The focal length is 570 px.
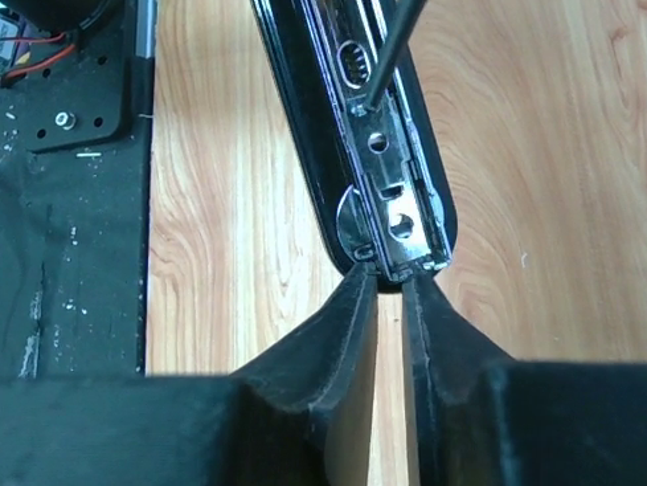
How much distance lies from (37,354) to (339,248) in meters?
0.253

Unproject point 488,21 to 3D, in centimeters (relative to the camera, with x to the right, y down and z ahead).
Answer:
(8.5, -11.3, 27.7)

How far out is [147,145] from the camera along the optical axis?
0.339 meters

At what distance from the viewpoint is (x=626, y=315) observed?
0.759ft

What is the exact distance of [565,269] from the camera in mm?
244

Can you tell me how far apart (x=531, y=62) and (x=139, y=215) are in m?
0.226

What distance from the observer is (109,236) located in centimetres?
33.4

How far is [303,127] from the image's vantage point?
5.57 inches

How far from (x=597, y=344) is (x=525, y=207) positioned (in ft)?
0.224

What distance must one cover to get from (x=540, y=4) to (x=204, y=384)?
0.291 m

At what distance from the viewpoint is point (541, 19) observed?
0.876 ft

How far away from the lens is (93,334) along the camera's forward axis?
1.066ft

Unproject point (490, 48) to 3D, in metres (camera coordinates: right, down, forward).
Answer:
(0.085, -0.099, 0.275)

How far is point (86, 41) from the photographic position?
14.02 inches

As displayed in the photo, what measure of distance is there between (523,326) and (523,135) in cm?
9.0

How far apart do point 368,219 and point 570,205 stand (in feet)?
0.491

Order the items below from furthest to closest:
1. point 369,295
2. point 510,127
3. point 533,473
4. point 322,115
point 510,127 → point 322,115 → point 369,295 → point 533,473

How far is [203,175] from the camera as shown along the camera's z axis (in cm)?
32.1

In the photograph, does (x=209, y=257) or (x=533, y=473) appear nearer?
(x=533, y=473)

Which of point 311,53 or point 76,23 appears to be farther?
point 76,23

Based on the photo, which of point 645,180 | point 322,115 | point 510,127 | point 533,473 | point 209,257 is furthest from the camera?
point 209,257

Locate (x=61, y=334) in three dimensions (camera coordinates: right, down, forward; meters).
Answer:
(-0.142, 0.049, 0.331)

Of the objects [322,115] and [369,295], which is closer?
[369,295]
